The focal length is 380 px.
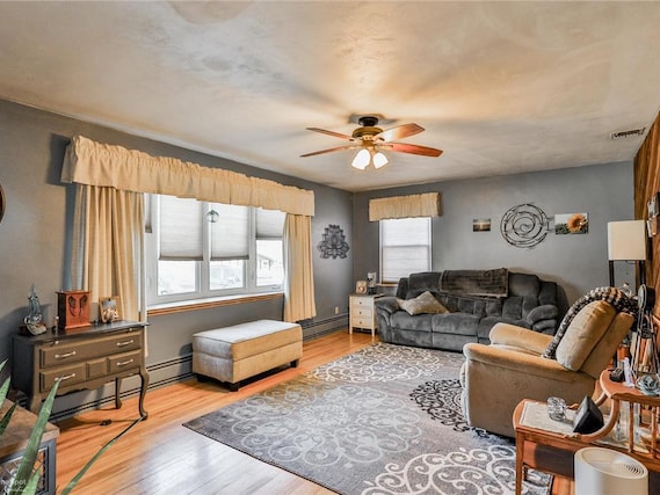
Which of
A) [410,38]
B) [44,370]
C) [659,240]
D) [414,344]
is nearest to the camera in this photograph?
[410,38]

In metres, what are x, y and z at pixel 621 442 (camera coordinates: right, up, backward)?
(1.37, -0.92, -1.74)

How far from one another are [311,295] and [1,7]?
4427 mm

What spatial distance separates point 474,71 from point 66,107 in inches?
119

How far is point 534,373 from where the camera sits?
8.03ft

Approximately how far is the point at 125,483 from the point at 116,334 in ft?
3.73

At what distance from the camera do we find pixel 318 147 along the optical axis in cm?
410

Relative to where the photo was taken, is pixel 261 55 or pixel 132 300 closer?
pixel 261 55

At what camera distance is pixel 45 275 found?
3.05 meters

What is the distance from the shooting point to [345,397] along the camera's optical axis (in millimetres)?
3437

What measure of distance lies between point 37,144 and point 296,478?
3096 mm

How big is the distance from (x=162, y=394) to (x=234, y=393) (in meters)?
0.68

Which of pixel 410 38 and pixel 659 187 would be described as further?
pixel 659 187

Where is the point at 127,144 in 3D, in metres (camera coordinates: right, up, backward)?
(-1.87, 0.95, -3.55)

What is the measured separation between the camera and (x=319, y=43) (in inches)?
81.4

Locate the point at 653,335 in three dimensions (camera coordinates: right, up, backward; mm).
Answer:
(1732, -472, -1968)

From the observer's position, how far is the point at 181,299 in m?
4.21

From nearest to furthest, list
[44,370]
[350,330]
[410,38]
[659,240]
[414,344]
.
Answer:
[410,38], [44,370], [659,240], [414,344], [350,330]

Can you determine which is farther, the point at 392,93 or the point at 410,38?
the point at 392,93

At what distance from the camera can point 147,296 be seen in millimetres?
3878

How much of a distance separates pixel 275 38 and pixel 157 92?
1150 mm

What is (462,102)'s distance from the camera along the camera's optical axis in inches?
112

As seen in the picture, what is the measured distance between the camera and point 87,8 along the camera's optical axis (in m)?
1.79
